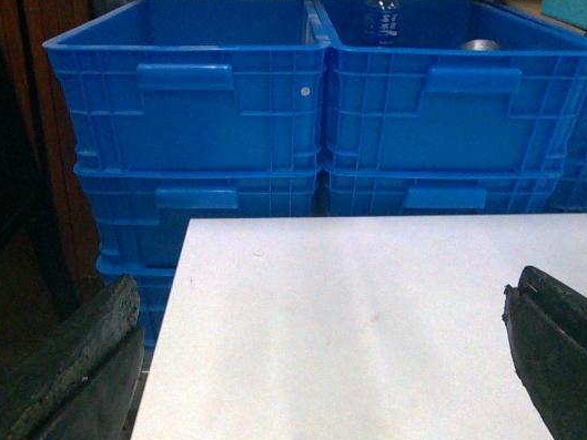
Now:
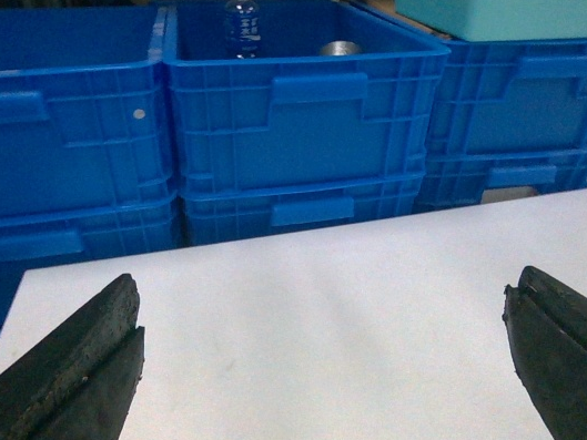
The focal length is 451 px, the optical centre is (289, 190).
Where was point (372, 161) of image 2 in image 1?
[510, 156]
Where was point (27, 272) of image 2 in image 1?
[191, 220]
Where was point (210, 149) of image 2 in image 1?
[360, 129]
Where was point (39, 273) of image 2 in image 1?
[202, 222]
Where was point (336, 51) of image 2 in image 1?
[477, 49]
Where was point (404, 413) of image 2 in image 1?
hidden
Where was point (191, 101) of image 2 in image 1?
[351, 83]
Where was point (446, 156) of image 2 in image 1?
[586, 160]
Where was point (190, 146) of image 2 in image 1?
[342, 125]
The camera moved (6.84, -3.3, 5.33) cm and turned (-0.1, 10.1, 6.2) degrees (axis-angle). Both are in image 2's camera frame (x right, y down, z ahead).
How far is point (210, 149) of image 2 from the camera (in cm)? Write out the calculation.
Match in image 1: (360, 129)
Lens distortion: small
Corrected for the turn = (360, 129) rotated by (0.1, -10.1, -6.2) degrees = (273, 126)
Shift in x = 273 - 210 = 63 px
Pixels from centre = 273 - 289 = -16 px
Depth = (focal length * move right - pixels from centre * move ahead) / shift = (451 * 6.84 - (-16) * 5.33) / 63 = (3084.84 - (-85.28)) / 63 = 3170.12 / 63 = 50.3 cm
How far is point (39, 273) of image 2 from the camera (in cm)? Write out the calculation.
Match in image 1: (202, 222)
Lens distortion: small
Corrected for the turn = (202, 222) rotated by (0.1, -10.1, -6.2) degrees = (120, 237)
Shift in x = 120 - 39 = 81 px
Pixels from centre = 120 - 289 = -169 px
Depth = (focal length * move right - pixels from centre * move ahead) / shift = (451 * 6.84 - (-169) * 5.33) / 81 = (3084.84 - (-900.77)) / 81 = 3985.61 / 81 = 49.2 cm
